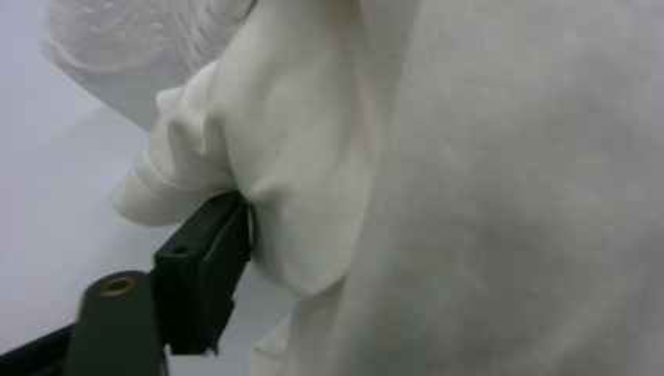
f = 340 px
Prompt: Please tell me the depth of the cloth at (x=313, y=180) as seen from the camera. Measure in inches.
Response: 3 inches.

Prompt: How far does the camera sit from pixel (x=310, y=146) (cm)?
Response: 8 centimeters.

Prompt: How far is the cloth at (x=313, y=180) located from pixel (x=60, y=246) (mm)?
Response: 146 millimeters.

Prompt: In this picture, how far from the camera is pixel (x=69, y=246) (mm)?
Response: 156 millimeters.

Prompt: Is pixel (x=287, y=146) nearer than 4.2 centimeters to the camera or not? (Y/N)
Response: N.

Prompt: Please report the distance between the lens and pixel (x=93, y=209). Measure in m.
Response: 0.17 meters.

